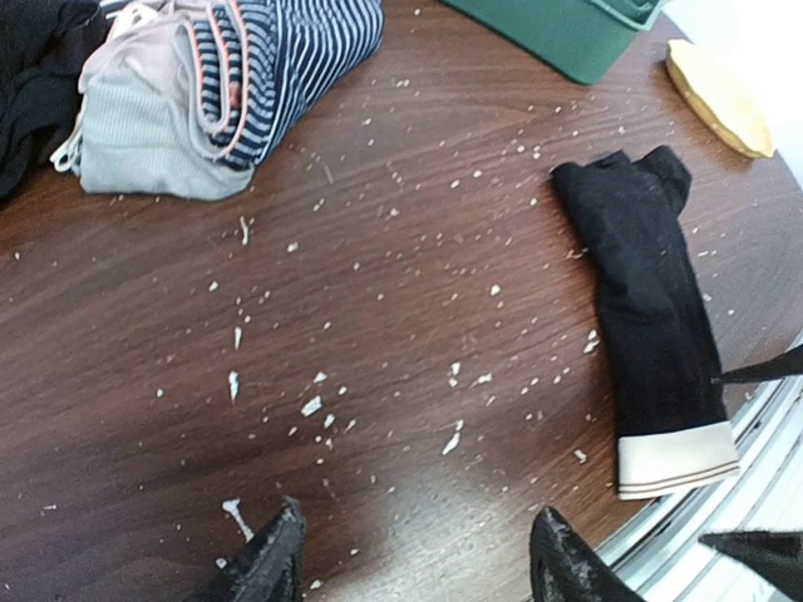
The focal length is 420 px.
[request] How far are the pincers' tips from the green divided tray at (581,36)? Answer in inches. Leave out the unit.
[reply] 14.1
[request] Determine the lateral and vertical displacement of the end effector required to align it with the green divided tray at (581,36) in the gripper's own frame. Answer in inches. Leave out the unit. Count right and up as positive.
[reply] 5.2, 6.9
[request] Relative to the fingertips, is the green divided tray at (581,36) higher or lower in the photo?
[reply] higher
